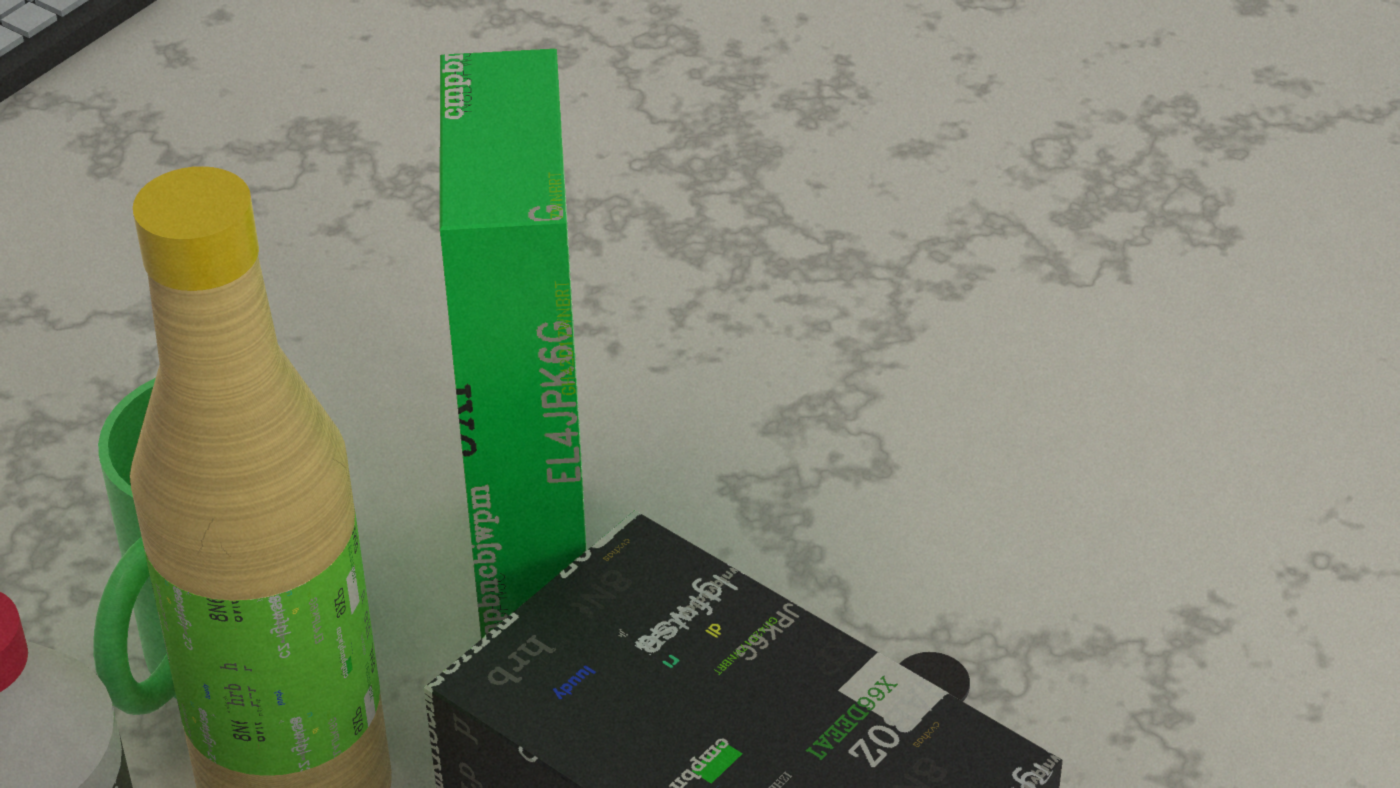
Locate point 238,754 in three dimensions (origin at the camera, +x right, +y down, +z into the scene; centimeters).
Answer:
(-13.5, 10.6, 79.0)

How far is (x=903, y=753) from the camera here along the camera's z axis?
30.43 inches

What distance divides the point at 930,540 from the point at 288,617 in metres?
0.255

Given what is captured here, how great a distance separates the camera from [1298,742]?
85.0cm

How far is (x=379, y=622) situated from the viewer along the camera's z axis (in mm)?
894

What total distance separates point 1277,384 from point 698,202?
0.775 feet

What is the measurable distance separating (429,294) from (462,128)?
239mm

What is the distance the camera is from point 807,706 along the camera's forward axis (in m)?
0.787

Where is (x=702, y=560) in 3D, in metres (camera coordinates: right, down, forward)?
(0.001, 0.051, 0.831)

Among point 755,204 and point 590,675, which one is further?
point 755,204

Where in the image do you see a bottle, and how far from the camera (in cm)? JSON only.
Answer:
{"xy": [248, 515], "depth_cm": 72.7}

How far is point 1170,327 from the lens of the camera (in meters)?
0.998

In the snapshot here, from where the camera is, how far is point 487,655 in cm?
80.3

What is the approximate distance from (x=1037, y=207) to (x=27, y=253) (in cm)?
39.2

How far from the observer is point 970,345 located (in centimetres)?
99.2

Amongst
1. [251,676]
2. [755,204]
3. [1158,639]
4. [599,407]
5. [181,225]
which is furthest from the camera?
[755,204]

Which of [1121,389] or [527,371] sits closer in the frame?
[527,371]

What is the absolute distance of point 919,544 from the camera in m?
0.917
